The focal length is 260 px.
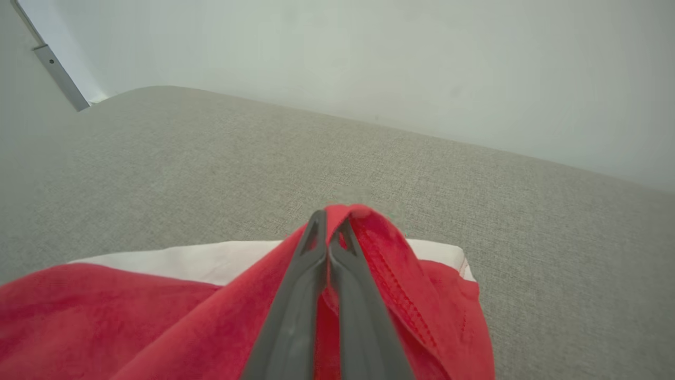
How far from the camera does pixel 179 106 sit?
365 mm

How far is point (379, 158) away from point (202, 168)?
0.168m

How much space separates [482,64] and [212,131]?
0.356 m

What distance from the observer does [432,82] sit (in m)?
0.382

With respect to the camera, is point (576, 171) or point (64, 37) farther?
point (64, 37)

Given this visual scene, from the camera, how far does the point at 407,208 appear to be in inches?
7.71

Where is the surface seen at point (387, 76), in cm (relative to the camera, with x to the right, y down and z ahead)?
(7.7, -21.1, 40.5)

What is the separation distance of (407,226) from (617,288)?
12.8cm

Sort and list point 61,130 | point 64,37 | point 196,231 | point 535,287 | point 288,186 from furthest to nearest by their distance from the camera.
point 64,37 > point 61,130 > point 288,186 > point 196,231 > point 535,287

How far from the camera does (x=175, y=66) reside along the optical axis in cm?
61.3

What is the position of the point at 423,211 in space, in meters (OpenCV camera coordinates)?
(0.063, 0.001, 0.193)

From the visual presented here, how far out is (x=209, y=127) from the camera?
304 mm

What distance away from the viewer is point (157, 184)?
22.9 centimetres

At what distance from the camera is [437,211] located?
0.630 ft

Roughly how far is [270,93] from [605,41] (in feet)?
1.689

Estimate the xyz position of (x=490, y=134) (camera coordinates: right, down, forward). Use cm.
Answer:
(23.1, -11.5, 39.0)

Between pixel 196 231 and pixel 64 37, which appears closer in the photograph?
pixel 196 231

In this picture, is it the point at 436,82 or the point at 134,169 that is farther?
the point at 436,82

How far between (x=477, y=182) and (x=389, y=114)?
0.270 m

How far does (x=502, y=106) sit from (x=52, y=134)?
25.31 inches

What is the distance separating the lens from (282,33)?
0.438m

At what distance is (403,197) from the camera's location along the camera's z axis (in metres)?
0.205

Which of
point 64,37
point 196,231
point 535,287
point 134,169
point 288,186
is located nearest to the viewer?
point 535,287
